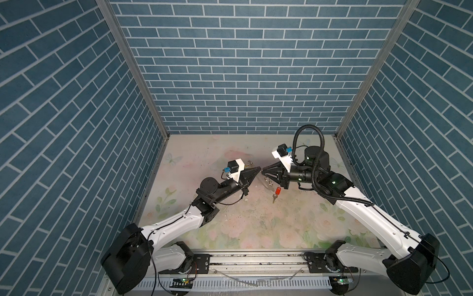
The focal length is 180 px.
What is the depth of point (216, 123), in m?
1.205
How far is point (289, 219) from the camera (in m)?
0.878
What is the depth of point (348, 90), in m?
1.016
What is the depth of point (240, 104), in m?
1.091
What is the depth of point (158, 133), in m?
1.193
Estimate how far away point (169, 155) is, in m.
1.121
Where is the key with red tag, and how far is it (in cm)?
(277, 192), 96.6 cm
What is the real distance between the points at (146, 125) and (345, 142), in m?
1.251
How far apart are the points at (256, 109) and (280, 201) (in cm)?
55.7
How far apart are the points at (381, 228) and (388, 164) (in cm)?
53.6
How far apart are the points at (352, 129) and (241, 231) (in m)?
0.902
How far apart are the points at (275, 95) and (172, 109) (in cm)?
63.0
